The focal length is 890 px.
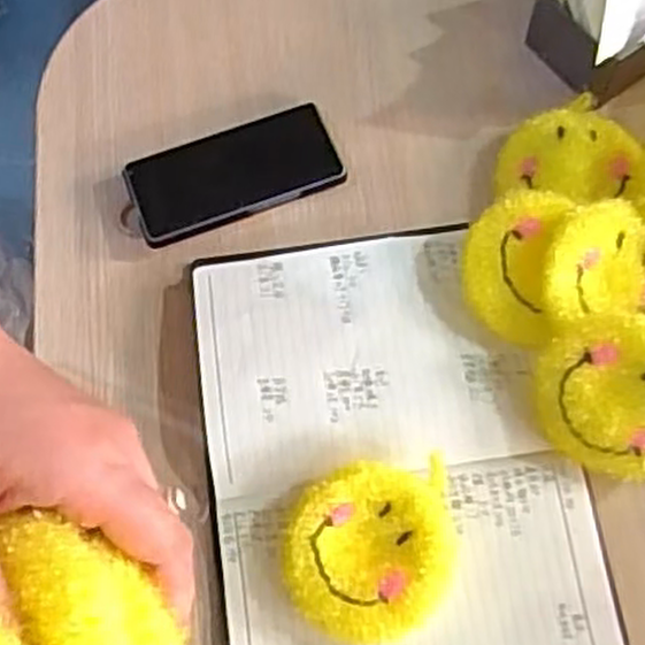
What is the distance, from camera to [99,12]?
2.495ft

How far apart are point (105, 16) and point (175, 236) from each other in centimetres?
23.1

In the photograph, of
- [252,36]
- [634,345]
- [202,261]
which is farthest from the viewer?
[252,36]

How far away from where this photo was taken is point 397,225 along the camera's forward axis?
0.684 metres

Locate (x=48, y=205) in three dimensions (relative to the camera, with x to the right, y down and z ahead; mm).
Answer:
(-217, -93, 700)

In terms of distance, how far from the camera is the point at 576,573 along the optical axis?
600 mm

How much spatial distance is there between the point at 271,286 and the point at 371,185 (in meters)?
0.117

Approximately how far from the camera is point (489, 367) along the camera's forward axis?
0.634 metres

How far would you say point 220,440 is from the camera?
0.629 m

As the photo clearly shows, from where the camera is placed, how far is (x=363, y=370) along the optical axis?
2.068 feet

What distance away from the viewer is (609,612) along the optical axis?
0.595 metres

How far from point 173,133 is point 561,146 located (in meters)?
0.306

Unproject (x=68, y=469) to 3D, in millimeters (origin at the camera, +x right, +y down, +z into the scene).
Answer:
(-79, 45, 283)

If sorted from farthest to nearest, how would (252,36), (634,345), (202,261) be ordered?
(252,36), (202,261), (634,345)

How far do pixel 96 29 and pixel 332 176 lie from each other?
0.854ft

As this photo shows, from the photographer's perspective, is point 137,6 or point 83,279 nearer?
point 83,279

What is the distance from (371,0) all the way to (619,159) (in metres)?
0.257

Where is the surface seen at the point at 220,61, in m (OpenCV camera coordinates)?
(-0.088, -0.225, 0.750)

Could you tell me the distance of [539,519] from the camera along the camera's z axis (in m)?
0.605

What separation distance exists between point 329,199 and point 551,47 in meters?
0.235

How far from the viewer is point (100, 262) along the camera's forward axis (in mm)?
687

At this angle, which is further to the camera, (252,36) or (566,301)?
(252,36)

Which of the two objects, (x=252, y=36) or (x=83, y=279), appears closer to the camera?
(x=83, y=279)
